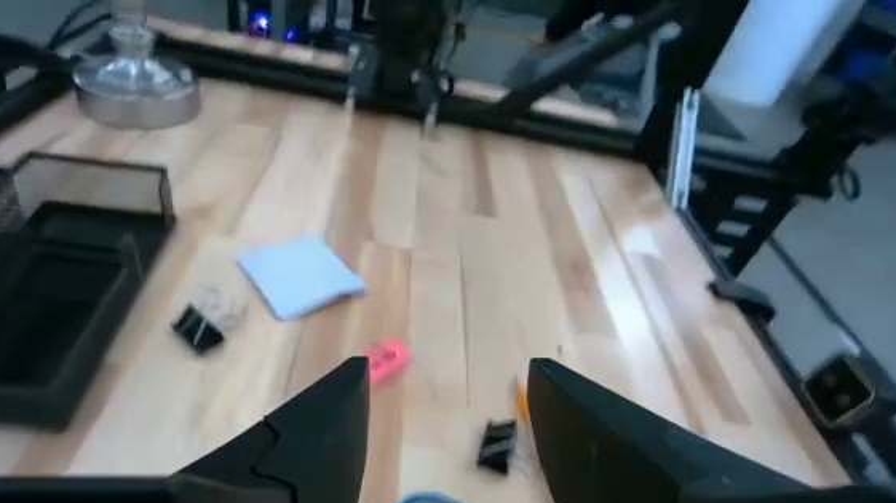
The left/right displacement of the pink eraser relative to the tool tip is 0.8 inches to the left.
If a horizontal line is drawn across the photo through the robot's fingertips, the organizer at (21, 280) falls above it.
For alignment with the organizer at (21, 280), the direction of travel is left.
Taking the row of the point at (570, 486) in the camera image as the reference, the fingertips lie above it.
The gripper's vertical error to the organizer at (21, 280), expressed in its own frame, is 1.8 inches down.
